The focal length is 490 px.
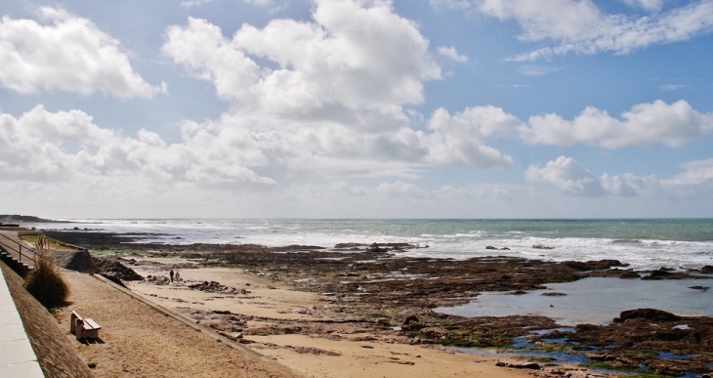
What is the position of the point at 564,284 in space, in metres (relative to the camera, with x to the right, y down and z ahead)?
(10.67, 4.92, 25.02)

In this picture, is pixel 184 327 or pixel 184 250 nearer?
pixel 184 327

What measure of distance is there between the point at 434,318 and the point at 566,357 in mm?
5035

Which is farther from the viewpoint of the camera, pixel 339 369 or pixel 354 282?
pixel 354 282

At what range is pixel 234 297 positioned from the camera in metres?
19.8

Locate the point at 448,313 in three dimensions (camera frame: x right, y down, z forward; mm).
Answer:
(3315, 4455, 17469)

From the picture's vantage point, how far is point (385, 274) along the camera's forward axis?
2889 cm

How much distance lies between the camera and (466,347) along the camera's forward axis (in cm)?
1292

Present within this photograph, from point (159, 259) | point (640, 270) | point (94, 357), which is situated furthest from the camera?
point (159, 259)

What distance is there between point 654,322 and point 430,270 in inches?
640

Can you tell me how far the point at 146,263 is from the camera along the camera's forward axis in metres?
34.4

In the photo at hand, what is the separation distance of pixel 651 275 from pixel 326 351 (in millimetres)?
22954

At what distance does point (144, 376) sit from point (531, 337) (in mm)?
10323

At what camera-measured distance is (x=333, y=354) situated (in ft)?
37.3

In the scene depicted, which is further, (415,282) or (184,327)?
(415,282)

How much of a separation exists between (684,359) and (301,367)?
916 centimetres

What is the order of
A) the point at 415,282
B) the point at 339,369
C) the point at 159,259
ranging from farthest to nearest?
the point at 159,259 → the point at 415,282 → the point at 339,369

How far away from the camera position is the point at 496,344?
1309 centimetres

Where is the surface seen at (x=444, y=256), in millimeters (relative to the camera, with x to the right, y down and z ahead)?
(7394, 5637, 40688)

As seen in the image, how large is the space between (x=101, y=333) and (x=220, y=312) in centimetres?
581

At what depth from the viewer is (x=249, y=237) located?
73.4 meters

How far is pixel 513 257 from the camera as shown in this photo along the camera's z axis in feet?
127

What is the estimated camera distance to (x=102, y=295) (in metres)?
14.3
